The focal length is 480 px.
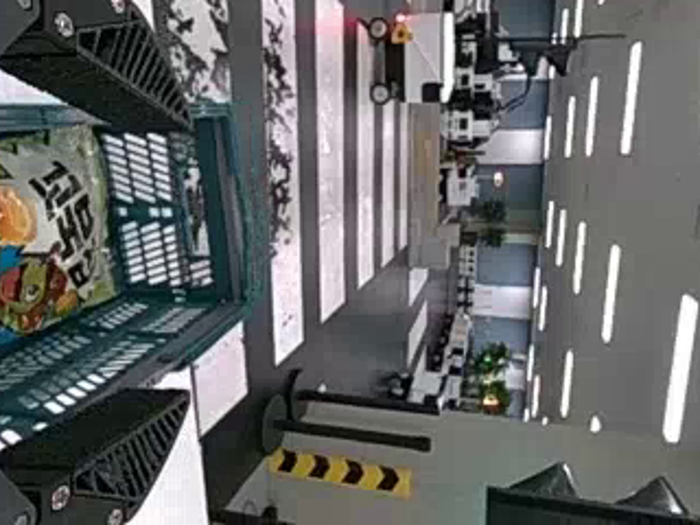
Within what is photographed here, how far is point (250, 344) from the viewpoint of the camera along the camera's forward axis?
93.76 inches

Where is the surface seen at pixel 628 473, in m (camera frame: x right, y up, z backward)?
(1.482, -1.124, -2.456)

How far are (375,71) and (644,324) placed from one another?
3622 mm

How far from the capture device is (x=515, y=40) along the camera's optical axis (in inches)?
222.98

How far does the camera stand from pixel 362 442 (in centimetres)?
270.0

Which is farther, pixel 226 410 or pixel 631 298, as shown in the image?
pixel 631 298

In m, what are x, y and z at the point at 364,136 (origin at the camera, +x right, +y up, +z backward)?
(0.128, 1.105, -4.156)

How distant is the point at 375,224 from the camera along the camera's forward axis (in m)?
4.678

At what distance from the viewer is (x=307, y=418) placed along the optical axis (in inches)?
124.20

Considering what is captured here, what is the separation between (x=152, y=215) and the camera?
48.0cm

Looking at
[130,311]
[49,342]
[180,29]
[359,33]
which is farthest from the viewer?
[359,33]

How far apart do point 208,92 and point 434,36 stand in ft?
8.915

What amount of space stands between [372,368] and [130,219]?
469.1 cm

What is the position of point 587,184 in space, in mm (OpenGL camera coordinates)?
(3956, 1297, -7741)

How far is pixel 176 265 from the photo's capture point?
487 millimetres

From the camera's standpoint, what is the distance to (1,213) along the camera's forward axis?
0.331 metres

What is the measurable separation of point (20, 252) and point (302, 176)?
8.542ft

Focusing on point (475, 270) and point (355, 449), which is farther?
point (475, 270)

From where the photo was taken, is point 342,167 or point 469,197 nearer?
point 342,167

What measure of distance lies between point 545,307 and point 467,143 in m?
4.538

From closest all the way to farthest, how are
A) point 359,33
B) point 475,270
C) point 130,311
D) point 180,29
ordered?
point 130,311, point 180,29, point 359,33, point 475,270

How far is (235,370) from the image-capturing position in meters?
2.255

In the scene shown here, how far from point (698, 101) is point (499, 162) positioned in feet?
33.898
